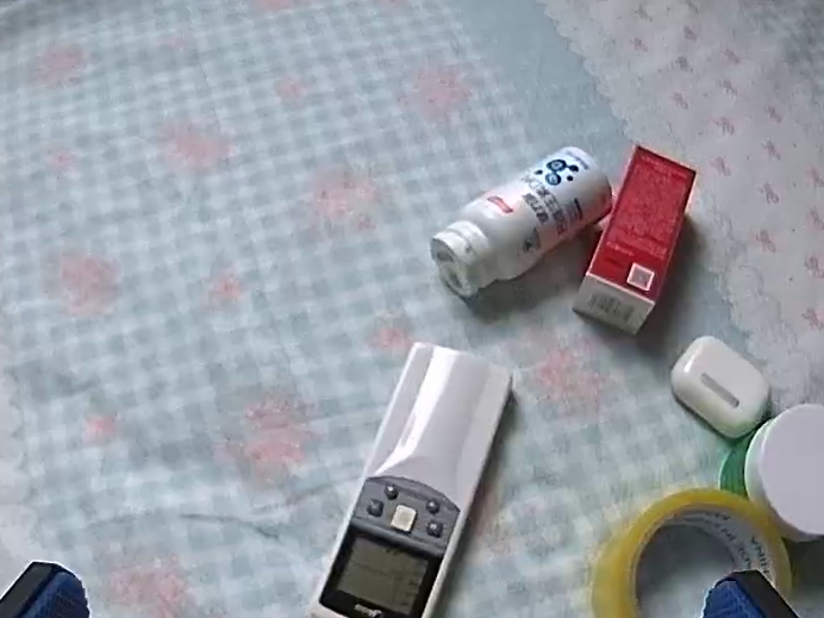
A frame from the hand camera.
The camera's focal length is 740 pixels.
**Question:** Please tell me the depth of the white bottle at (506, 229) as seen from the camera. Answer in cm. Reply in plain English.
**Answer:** It's 39.2 cm away.

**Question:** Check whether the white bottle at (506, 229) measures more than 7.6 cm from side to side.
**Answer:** Nope.

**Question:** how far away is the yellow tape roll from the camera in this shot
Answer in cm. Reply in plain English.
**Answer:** Around 33.8 cm.

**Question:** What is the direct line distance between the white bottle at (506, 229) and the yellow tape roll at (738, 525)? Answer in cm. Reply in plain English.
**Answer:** It comes to 20.0 cm.

